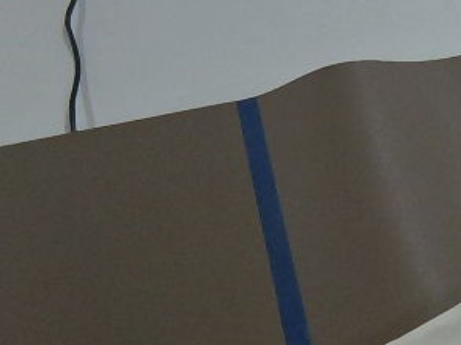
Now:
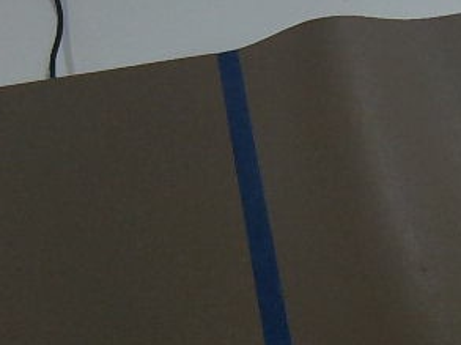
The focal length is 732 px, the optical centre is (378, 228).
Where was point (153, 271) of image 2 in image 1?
[184, 320]
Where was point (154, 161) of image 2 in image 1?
[181, 210]
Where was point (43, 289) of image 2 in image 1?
[78, 341]
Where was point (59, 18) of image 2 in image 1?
[76, 67]
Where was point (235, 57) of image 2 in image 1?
[254, 104]
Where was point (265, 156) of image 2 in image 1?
[287, 202]
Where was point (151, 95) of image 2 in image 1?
[175, 145]
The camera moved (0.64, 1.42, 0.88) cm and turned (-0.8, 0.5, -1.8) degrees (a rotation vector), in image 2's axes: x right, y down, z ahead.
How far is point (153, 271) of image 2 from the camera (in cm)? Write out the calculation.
Match in image 1: (184, 320)
Lens distortion: small
Corrected for the turn = (184, 320) rotated by (0.8, -0.5, 1.8) degrees = (175, 304)
Parallax in y = 304 - 271 = 33 px
Pixels from centre = 304 - 228 = 76 px
Depth = (focal length · move down - pixels from centre · move ahead) / parallax = (732 · 1.42 - 76 · 0.88) / 33 = (1039.44 - 66.88) / 33 = 972.56 / 33 = 29.5 cm
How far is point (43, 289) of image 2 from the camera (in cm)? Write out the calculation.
Match in image 1: (78, 341)
Lens distortion: small
Corrected for the turn = (78, 341) rotated by (0.8, -0.5, 1.8) degrees = (68, 321)
Parallax in y = 321 - 289 = 32 px
Pixels from centre = 321 - 228 = 93 px
Depth = (focal length · move down - pixels from centre · move ahead) / parallax = (732 · 1.42 - 93 · 0.88) / 32 = (1039.44 - 81.84) / 32 = 957.6 / 32 = 29.9 cm
